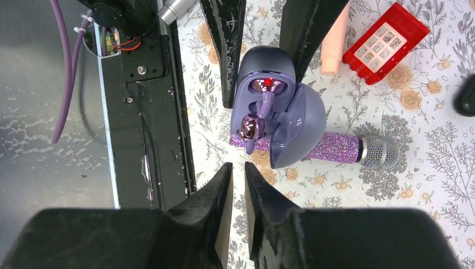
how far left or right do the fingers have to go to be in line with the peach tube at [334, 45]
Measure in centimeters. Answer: It comes to 13.9 centimeters right.
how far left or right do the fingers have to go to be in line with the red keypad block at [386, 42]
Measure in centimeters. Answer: It comes to 22.7 centimeters right.
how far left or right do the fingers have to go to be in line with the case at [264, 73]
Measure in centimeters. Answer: It comes to 1.1 centimeters right.
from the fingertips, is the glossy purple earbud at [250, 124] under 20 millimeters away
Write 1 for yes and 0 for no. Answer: 0
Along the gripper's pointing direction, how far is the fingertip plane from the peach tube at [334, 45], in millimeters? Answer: Roughly 247 millimeters ahead of the tips.
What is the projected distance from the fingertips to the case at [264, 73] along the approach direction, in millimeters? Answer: The case at [264, 73] is 8 millimeters ahead.
